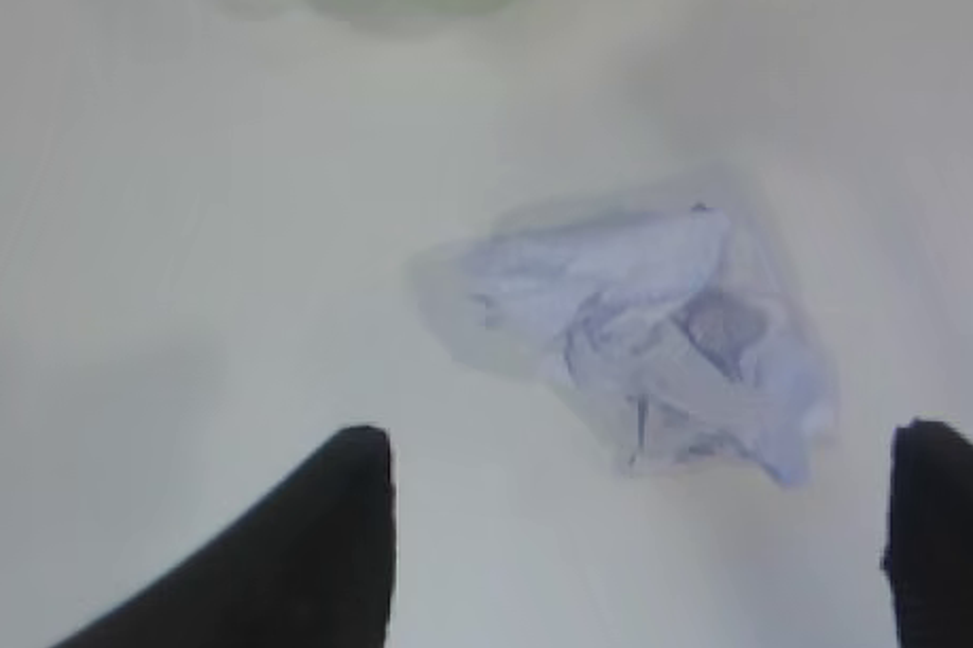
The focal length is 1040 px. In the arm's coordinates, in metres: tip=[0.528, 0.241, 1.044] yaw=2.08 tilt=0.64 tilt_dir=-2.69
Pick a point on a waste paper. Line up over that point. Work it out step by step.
Waste paper: pixel (643, 346)
Spot straight below the gripper: (597, 505)
Offset right in the image ≈ 0.013 m
Offset up in the image ≈ 0.049 m
Image right, in the arm's axes = (cos(yaw), sin(yaw)) = (cos(2.08), sin(2.08)) = (-0.487, 0.873)
Image up, in the arm's axes = (-sin(yaw), cos(yaw)) = (-0.873, -0.487)
Move = offset right × image right + offset up × image up = 0.013 × (-0.487, 0.873) + 0.049 × (-0.873, -0.487) = (-0.049, -0.013) m
Target = tip + move = (0.528, 0.241) + (-0.049, -0.013) = (0.479, 0.228) m
Distance to move = √((-0.049)² + (-0.013)²) = 0.051 m
Lined up before moving (within 0.02 m)? 0.051 ≥ 0.02, so no
